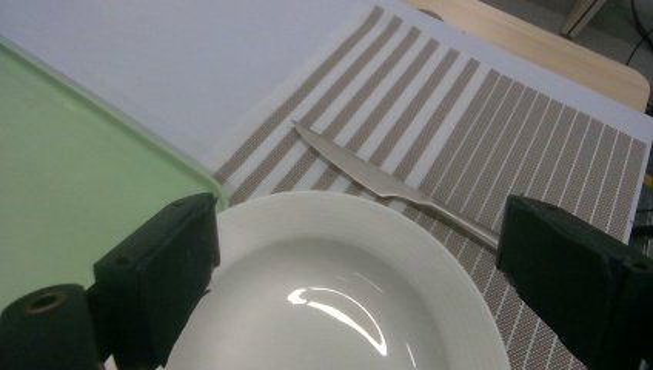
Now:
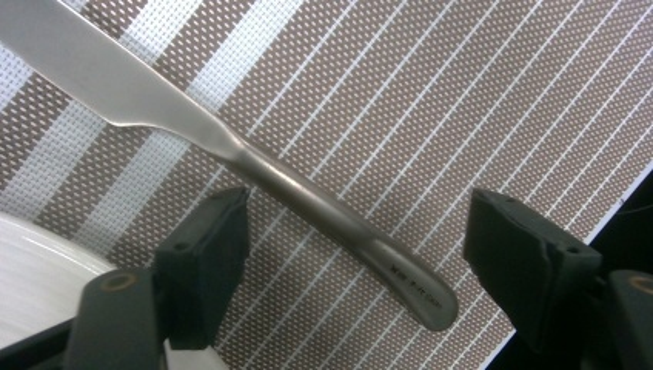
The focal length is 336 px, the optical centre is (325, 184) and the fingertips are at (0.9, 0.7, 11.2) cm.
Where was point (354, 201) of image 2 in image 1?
[500, 228]
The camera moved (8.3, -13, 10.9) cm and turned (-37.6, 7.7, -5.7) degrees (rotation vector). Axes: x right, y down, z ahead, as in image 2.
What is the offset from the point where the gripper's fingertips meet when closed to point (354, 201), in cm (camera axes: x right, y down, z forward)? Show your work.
Match in image 1: (500, 228)
Lens distortion: small
With the camera's turn undone = (500, 228) rotated by (37.6, -7.7, 5.7) degrees = (469, 11)
Shift in y = 11 - 201 = -190 px
Pixels from centre = 11 - 184 = -173 px
Depth = (focal length × move down - pixels from centre × move ahead) / shift = (336 × (-13) - (-173) × 10.9) / (-190) = (-4368 - (-1885.7)) / (-190) = -2482.3 / (-190) = 13.1 cm
Right of the camera = (x - centre x) × depth / focal length = (354 - 325) × 13.1 / 336 = 1.1 cm
Down from the camera = (y - centre y) × depth / focal length = (201 - 184) × 13.1 / 336 = 0.7 cm
From the fingertips = (right, down, depth) - fingertips = (1.1, 0.7, 13.1) - (0.9, 0.7, 11.2) = (0.2, 0.0, 1.9) cm
Between the fingers? no
